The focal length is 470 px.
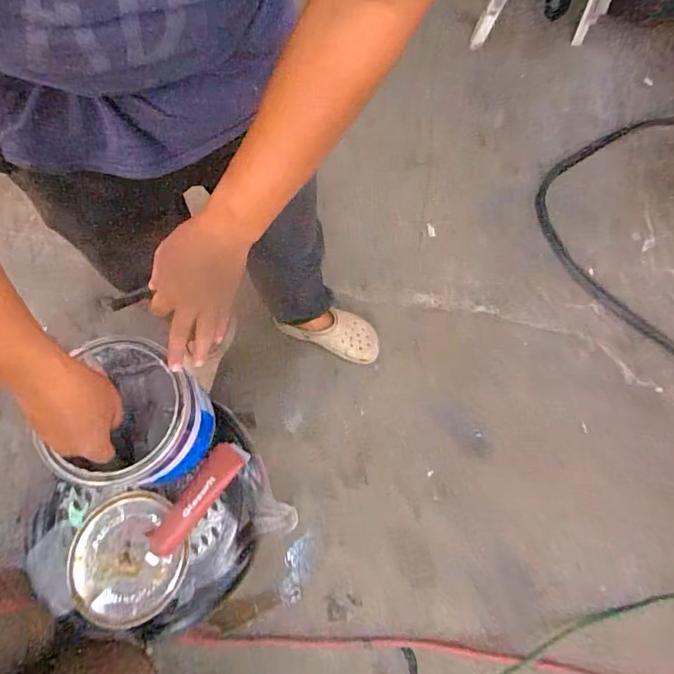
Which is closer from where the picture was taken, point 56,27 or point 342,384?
point 56,27

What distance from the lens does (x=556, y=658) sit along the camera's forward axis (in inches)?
43.35

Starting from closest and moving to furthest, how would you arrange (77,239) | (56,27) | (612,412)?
1. (56,27)
2. (77,239)
3. (612,412)

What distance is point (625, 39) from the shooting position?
1631 mm

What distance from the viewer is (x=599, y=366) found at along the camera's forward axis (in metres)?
1.349

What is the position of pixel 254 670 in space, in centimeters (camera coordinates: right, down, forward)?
(-18.0, 71.7, 109.9)

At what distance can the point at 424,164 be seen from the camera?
1.529 m

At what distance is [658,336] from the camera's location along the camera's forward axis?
133.4cm

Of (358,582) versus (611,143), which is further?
(611,143)

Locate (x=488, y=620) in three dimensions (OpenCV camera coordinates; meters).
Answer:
(0.328, 0.608, 1.101)

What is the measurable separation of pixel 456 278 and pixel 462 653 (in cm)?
90.2

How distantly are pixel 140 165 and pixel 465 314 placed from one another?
1.073 metres

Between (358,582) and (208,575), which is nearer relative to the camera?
(208,575)

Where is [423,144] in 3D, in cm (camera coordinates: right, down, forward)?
(29.4, -65.7, 153.5)

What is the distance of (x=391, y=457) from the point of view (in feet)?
4.012

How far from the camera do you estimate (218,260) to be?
457mm

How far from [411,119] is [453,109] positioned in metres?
0.186

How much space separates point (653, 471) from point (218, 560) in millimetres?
1166

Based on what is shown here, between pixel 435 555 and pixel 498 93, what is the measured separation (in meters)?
1.517

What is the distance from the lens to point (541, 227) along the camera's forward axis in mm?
1485

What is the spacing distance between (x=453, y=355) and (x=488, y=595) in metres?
0.564

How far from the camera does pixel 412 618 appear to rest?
1100mm

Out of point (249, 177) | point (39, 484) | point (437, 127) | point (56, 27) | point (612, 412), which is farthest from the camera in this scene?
point (437, 127)
